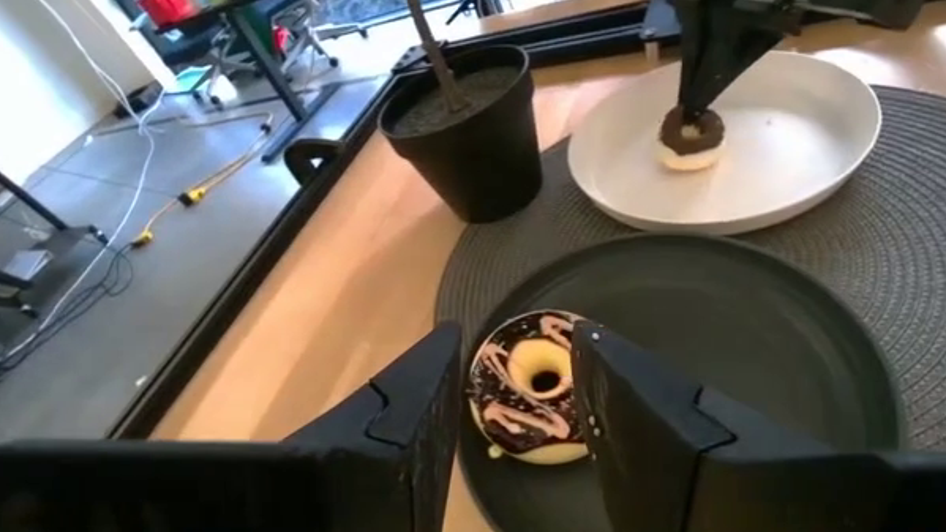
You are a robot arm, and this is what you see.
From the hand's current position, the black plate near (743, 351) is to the right.
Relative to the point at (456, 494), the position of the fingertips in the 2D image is higher.
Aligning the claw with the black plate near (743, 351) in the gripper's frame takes 132 mm right and 76 mm down.
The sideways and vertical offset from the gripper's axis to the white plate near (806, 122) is 229 mm right and 26 mm up.
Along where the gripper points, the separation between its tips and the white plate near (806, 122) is 271 mm.
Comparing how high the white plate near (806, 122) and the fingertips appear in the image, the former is higher.
